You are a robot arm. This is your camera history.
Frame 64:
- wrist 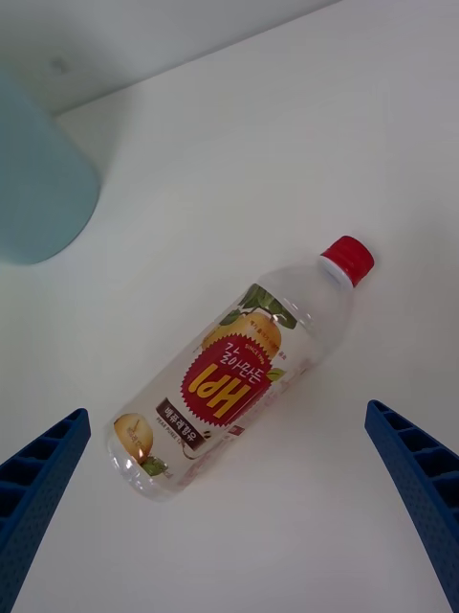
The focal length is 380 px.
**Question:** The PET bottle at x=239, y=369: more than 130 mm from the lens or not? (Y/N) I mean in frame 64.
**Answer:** Y

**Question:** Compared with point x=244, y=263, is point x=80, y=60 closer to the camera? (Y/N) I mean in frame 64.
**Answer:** N

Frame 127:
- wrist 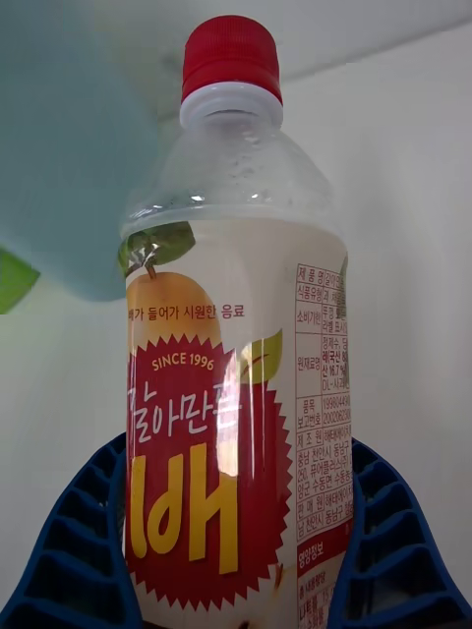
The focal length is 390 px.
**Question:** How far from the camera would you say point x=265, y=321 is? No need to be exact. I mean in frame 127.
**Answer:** 87 mm

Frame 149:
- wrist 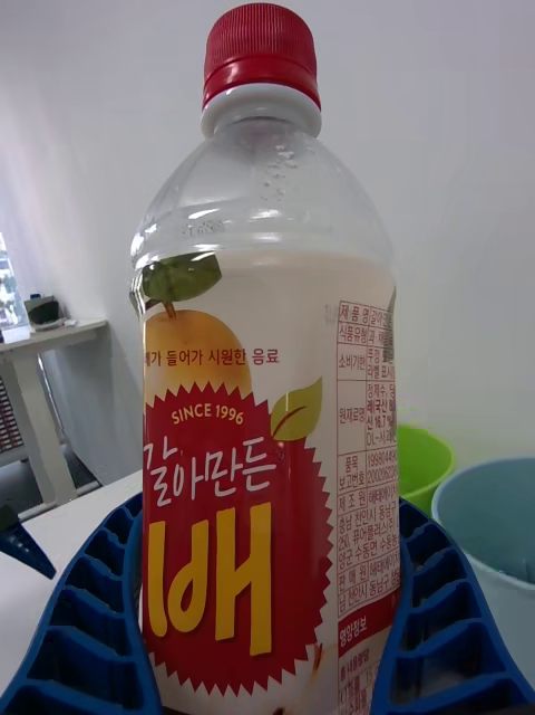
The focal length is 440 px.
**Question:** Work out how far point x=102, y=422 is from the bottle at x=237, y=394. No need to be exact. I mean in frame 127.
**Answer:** 223 mm

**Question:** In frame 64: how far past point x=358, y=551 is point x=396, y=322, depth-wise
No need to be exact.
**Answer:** 37 mm

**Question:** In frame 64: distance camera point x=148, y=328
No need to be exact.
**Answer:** 327 mm

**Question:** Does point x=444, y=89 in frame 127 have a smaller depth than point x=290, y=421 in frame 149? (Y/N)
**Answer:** N

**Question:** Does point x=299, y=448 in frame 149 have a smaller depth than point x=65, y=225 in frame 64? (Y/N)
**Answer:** Y

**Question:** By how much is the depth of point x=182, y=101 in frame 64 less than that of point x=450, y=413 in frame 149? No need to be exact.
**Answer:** 171 mm

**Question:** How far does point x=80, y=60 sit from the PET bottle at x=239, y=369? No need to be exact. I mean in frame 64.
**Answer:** 404 mm

